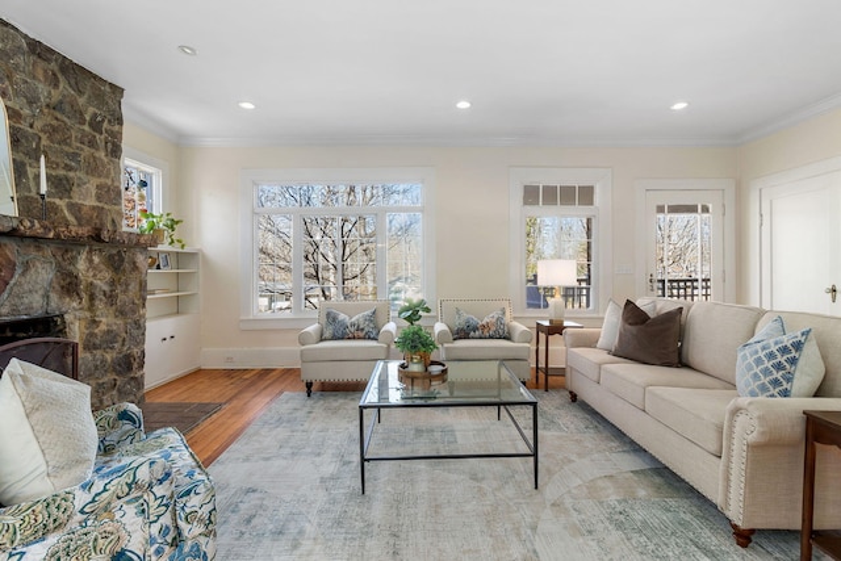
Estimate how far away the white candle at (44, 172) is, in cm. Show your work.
Endpoints: (43, 154), (43, 195)
Physical size ≈ 25.4 cm
Apparent size = 195 − 154 = 41 px
Focal length ≈ 430 px
Distance from the camera = focal length × physical size / apparent size = 430 × 25.4 / 41 = 266.4 cm
